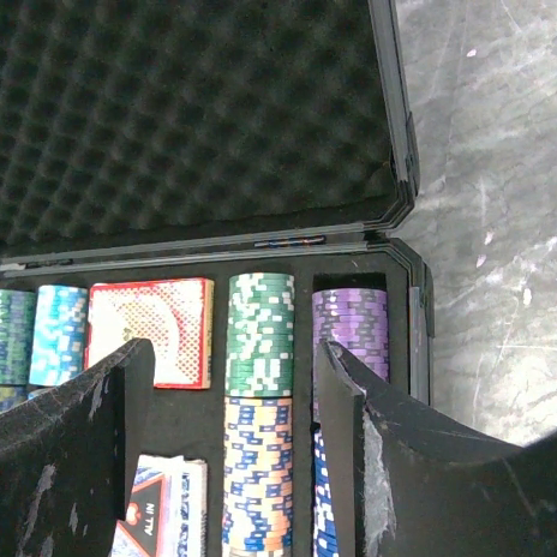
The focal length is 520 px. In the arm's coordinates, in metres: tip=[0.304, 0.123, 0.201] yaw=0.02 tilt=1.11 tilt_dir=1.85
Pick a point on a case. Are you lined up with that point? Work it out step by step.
Case: at (144, 141)
Going straight down, the gripper lands at: (392, 366)
Gap right in the image: about -0.120 m
Gap up in the image: about 0.132 m
Image right, in the arm's axes = (cos(yaw), sin(yaw)) = (cos(0.02), sin(0.02)) = (1.000, 0.020)
Image up, in the arm's axes = (-sin(yaw), cos(yaw)) = (-0.020, 1.000)
Move = gap right * image right + gap up * image up = -0.120 * (1.000, 0.020) + 0.132 * (-0.020, 1.000) = (-0.123, 0.130) m
New position = tip + move = (0.304, 0.123) + (-0.123, 0.130) = (0.181, 0.253) m
Length of the move = sqrt((-0.123)^2 + 0.130^2) = 0.179 m
Lined up (within 0.02 m)? 0.179 >= 0.02, so no
